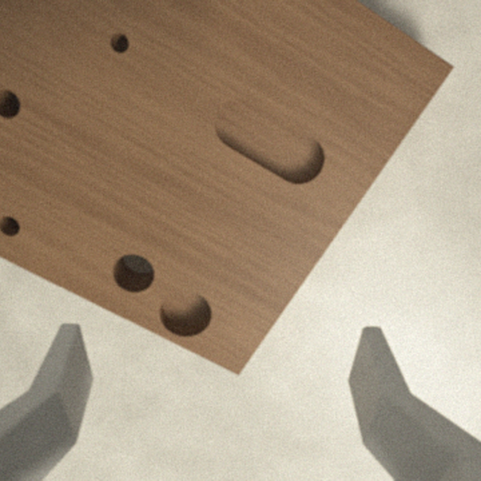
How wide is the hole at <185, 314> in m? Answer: 0.026
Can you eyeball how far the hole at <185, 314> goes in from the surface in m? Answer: 0.011
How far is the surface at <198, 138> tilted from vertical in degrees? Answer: 90
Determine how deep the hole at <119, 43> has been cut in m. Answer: 0.012
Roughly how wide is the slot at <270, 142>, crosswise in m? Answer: 0.022
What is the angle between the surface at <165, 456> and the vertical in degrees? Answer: 90
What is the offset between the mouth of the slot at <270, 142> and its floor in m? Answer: 0.007
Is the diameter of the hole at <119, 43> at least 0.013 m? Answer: no
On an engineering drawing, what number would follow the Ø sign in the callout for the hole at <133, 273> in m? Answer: 0.020
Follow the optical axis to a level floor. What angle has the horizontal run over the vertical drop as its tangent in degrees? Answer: 20
